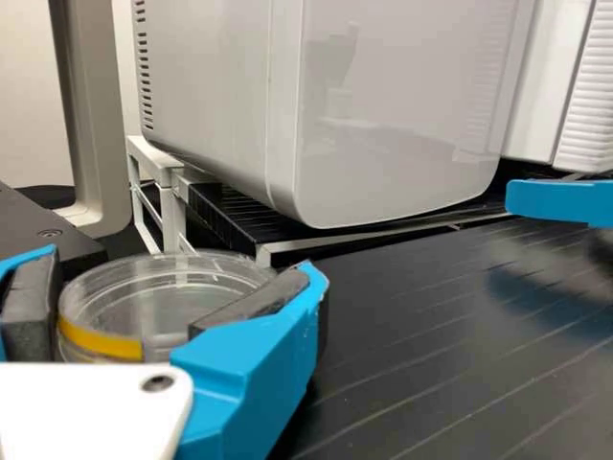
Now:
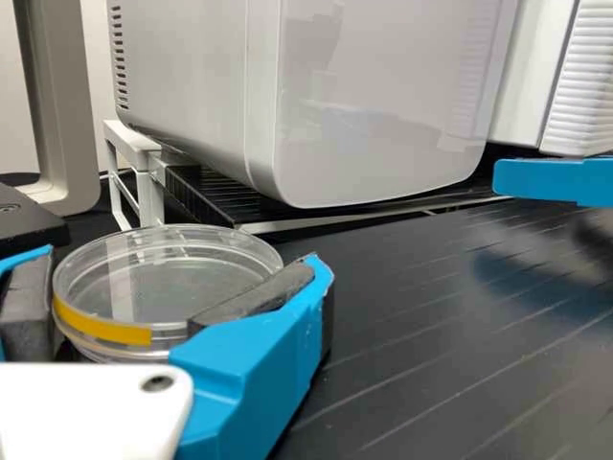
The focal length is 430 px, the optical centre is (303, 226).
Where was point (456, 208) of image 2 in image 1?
[470, 225]
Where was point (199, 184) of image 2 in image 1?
[221, 203]
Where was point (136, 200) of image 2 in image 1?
[159, 214]
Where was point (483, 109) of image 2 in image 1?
[497, 126]
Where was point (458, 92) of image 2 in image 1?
[472, 111]
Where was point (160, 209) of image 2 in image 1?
[182, 224]
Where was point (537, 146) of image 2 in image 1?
[551, 162]
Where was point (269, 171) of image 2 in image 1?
[289, 190]
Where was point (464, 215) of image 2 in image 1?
[478, 232]
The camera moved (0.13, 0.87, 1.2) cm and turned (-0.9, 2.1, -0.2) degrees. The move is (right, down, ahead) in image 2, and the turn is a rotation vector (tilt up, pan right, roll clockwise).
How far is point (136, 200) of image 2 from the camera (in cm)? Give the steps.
Same point in image 1: (159, 214)
Lens distortion: small
Corrected for the turn = (159, 214) rotated by (0.9, -2.1, 0.2) degrees = (141, 206)
Shift in y = 206 - 200 = 6 px, too small to triangulate
Estimated depth ≈ 65.1 cm
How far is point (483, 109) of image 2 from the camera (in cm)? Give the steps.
Same point in image 1: (497, 126)
Lens distortion: small
Corrected for the turn = (497, 126) rotated by (0.9, -2.1, 0.2) degrees = (479, 121)
Shift in y = 121 - 109 = 12 px
Pixels from centre = 121 - 226 = -105 px
Depth = (focal length * move down - pixels from centre * move ahead) / shift = (430 * 0.87 - (-105) * 1.2) / 12 = (374.1 - (-126)) / 12 = 500.1 / 12 = 41.7 cm
